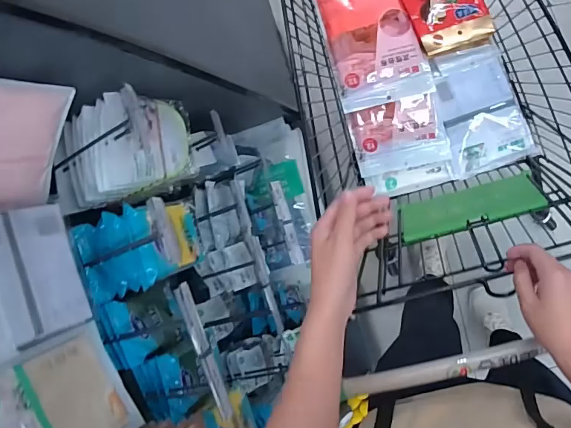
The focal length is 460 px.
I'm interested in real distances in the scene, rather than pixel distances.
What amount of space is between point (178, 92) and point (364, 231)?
1.658 ft

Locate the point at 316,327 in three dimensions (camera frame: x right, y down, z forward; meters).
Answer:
(0.033, 0.123, 0.485)

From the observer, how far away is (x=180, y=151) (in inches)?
33.88

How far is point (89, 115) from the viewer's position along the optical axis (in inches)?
27.99

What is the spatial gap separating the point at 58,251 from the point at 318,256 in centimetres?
37.4

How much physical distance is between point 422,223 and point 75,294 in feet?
1.955

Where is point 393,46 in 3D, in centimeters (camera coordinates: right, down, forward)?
(22.4, -36.8, 92.2)

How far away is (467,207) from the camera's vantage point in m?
0.790

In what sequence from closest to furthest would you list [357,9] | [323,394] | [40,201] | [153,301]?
1. [323,394]
2. [40,201]
3. [153,301]
4. [357,9]

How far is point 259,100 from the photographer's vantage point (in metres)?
1.163

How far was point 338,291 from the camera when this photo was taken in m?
0.492

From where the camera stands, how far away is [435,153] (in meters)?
0.974

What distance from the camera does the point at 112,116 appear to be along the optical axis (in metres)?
0.701

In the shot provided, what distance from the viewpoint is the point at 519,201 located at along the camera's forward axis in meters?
0.722

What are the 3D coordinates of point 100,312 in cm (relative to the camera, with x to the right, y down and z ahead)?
(-33.7, 16.8, 76.1)

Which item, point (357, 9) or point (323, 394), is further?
point (357, 9)

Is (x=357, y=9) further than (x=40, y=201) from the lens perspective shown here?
Yes

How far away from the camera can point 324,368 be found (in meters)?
0.472

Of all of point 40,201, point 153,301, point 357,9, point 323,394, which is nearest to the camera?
point 323,394

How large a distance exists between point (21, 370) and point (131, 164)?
37.8cm

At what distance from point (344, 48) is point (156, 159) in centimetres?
47.7

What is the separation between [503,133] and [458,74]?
164mm
